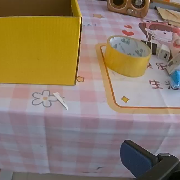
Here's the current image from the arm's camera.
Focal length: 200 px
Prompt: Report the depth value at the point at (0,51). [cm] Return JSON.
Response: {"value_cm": 27.7}

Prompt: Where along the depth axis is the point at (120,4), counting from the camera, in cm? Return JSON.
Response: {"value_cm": 63.1}

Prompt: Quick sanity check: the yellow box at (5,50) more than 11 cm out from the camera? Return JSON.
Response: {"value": true}

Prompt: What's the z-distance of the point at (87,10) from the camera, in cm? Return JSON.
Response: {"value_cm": 63.9}

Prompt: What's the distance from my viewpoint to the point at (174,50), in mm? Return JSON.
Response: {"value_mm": 423}

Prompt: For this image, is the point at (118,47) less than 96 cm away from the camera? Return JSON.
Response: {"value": true}

